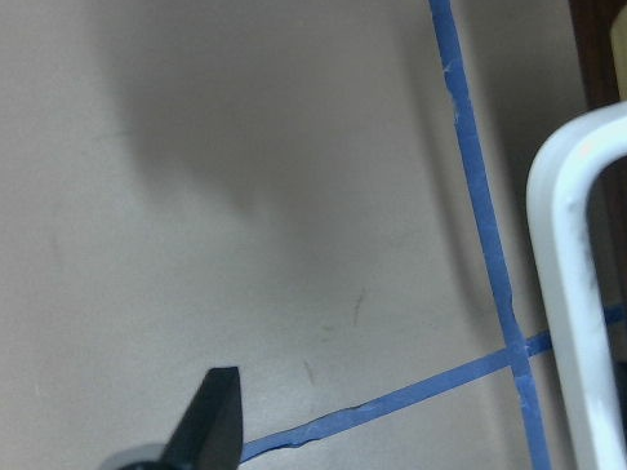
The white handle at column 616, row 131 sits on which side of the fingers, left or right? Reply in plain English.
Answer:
Easy: right.
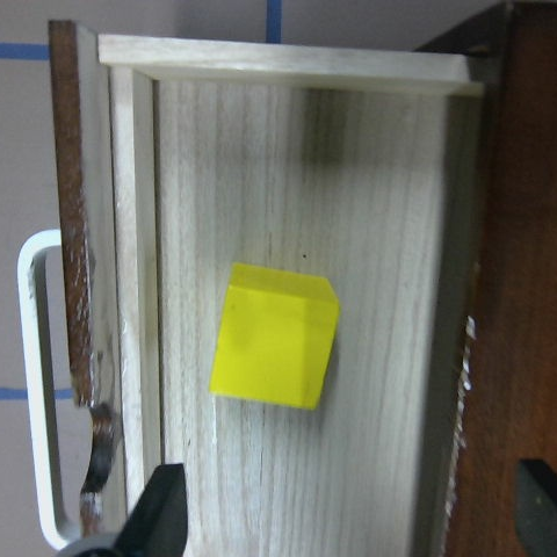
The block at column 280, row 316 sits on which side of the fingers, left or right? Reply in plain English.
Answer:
Easy: left.
